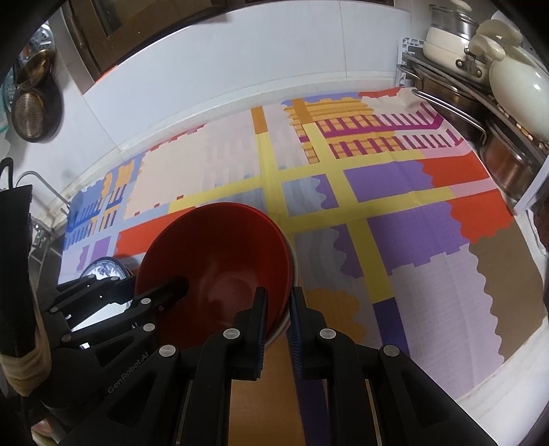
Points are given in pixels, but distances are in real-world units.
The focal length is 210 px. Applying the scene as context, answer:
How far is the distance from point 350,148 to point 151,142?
1.373 ft

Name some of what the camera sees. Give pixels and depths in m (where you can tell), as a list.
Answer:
- white tiled wall (240, 61): 0.297 m
- colourful patterned cloth (395, 191): 0.230 m
- sink tap (47, 184)

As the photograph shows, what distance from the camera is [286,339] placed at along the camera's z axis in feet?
0.569

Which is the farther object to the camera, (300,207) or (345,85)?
(345,85)

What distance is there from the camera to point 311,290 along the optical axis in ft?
0.636

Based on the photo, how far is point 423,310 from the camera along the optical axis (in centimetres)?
15.9

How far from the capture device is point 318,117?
33.5cm

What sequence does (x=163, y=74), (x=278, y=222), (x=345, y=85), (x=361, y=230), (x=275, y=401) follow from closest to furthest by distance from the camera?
1. (x=275, y=401)
2. (x=361, y=230)
3. (x=278, y=222)
4. (x=163, y=74)
5. (x=345, y=85)

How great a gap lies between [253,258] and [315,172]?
0.170 m

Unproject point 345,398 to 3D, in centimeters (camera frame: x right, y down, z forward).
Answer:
(1.8, 4.4, 4.3)

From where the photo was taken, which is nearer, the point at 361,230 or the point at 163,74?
the point at 361,230

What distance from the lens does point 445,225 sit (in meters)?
0.193

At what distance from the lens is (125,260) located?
259 mm

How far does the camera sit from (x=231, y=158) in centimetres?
31.7

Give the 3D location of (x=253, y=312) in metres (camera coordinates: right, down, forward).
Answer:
(-0.011, 0.033, 0.087)

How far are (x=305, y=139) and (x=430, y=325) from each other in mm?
303

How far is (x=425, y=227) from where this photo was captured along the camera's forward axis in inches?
7.83

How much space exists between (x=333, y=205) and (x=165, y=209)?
242 millimetres
